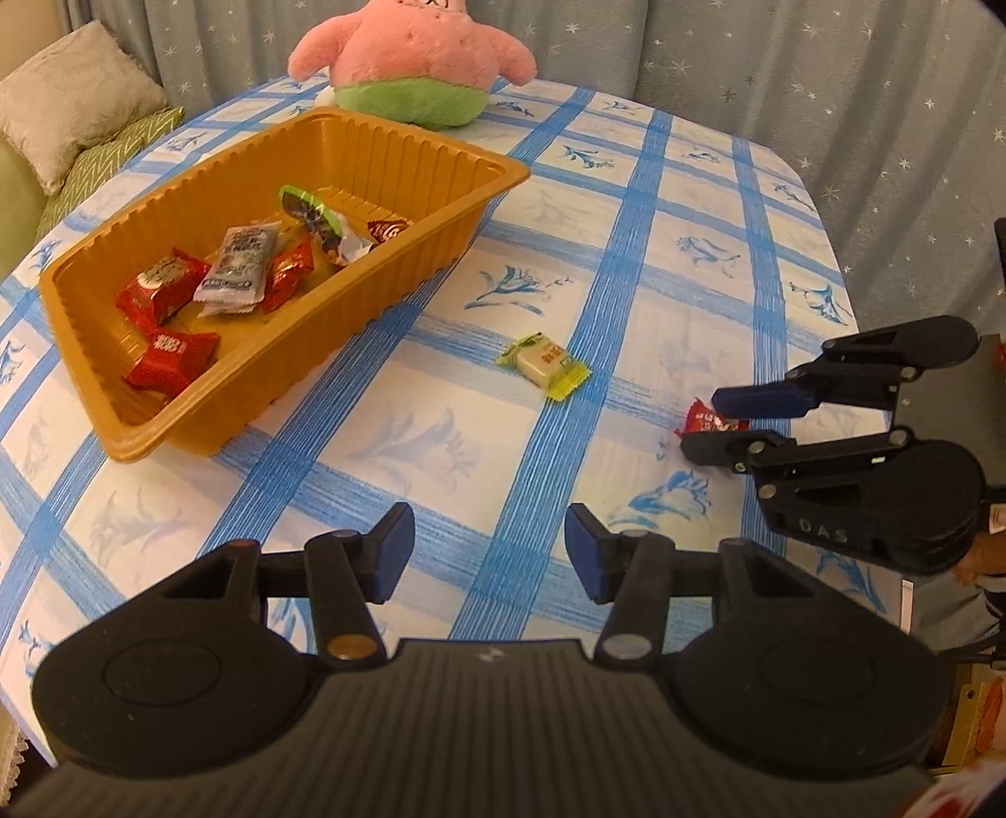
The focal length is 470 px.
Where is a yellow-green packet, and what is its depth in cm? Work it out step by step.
Pixel: (539, 359)
Endpoints: (512, 343), (576, 388)
Apparent size = sqrt((576 - 512)^2 + (388 - 343)^2) = 78 px
True size ≈ 4.2 cm
Distance from the camera = focal length * true size / apparent size = 470 * 4.2 / 78 = 25.3 cm
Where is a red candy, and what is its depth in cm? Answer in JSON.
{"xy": [162, 288], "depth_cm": 23.9}
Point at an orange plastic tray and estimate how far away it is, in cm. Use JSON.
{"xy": [368, 166], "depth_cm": 32.5}
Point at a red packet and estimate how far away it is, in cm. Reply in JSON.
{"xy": [291, 265], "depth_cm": 25.9}
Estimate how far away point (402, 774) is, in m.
0.038
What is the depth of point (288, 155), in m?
0.318
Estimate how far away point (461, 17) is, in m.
0.342
